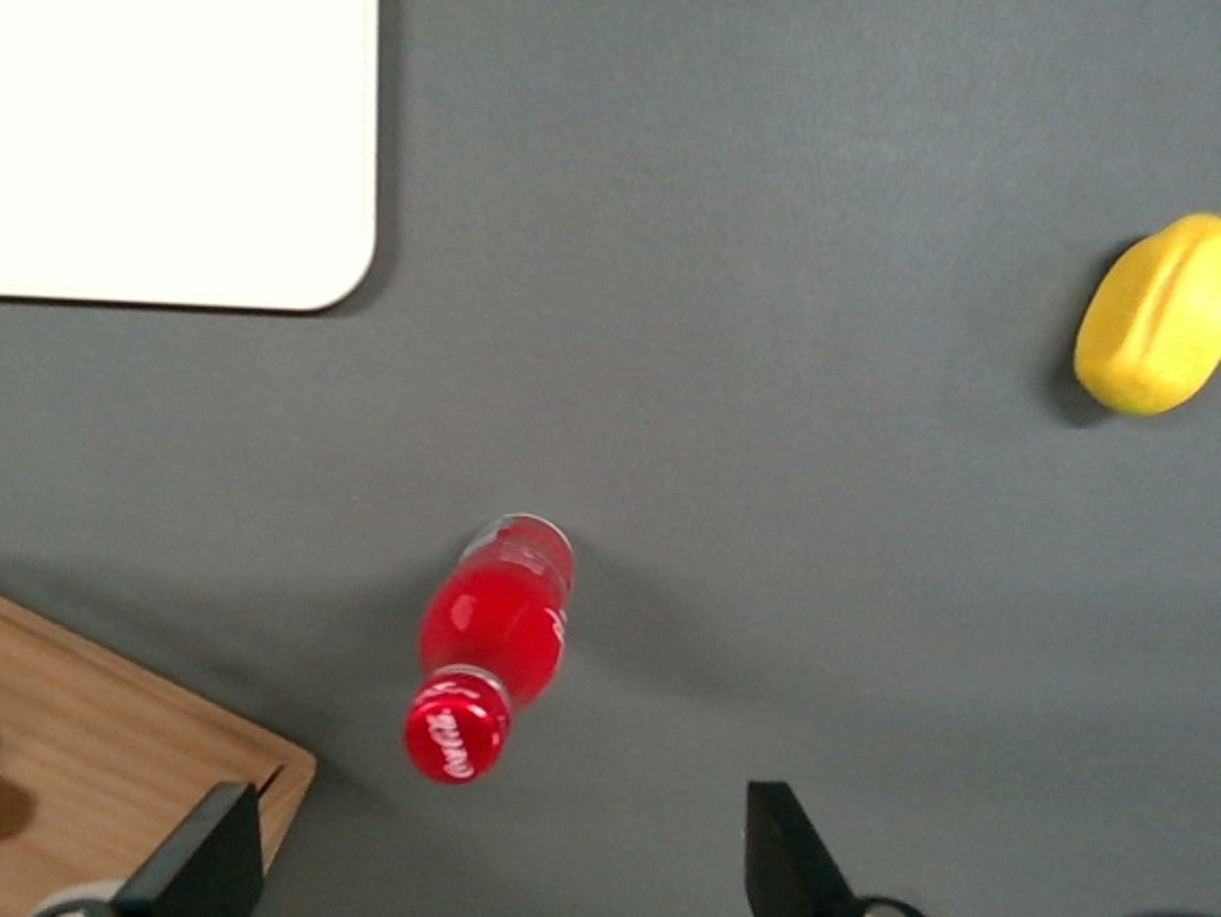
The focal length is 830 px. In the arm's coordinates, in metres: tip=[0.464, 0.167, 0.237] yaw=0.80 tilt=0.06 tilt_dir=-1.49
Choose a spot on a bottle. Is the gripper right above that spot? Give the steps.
Bottle: at (489, 648)
Spot straight below the gripper: (537, 586)
Error right in the picture ≈ -0.015 m
Error up in the picture ≈ -0.010 m
Picture right, in the arm's axes = (cos(yaw), sin(yaw)) = (cos(0.80), sin(0.80)) = (0.697, 0.717)
Picture up, in the arm's axes = (-sin(yaw), cos(yaw)) = (-0.717, 0.697)
Move = error right * picture right + error up * picture up = -0.015 * (0.697, 0.717) + (-0.010) * (-0.717, 0.697) = (-0.003, -0.018) m
Target = tip + move = (0.464, 0.167) + (-0.003, -0.018) = (0.461, 0.149) m
Length of the move = sqrt((-0.003)^2 + (-0.018)^2) = 0.018 m
Lined up (within 0.02 m)? 0.018 < 0.02, so yes
